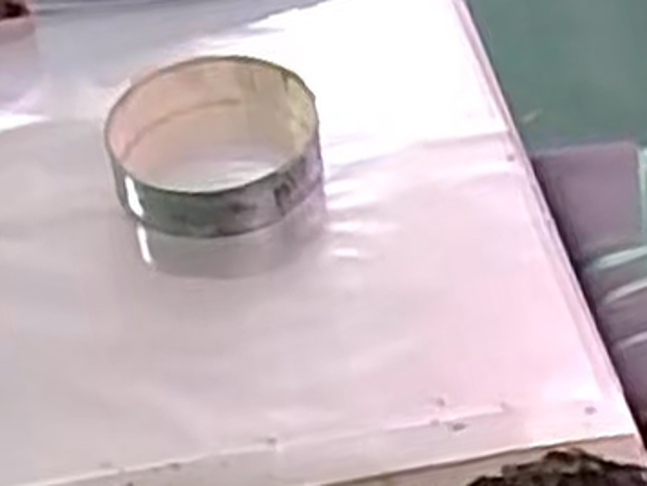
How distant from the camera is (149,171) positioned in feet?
4.01

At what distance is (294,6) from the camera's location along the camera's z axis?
1281 mm

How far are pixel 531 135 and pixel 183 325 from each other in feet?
3.81

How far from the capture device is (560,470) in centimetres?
87.2

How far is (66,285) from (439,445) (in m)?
0.38

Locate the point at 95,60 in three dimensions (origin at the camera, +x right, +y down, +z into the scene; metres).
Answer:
(-0.217, -0.173, 1.293)

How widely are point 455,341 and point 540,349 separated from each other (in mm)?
63

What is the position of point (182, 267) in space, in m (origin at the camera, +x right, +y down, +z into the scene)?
(-0.118, 0.021, 1.126)

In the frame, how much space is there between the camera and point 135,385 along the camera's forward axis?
0.99m

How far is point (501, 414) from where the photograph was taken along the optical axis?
0.96 metres

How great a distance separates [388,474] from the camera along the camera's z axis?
0.93m

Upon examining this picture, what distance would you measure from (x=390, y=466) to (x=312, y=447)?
0.06 m

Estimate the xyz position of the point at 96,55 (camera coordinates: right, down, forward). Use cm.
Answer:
(-21.6, -17.8, 129.8)

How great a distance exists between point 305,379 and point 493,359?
0.458 feet

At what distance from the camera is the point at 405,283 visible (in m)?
1.06

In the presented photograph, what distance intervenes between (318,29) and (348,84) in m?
0.10

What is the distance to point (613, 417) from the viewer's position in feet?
3.14

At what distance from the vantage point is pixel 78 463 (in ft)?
3.11
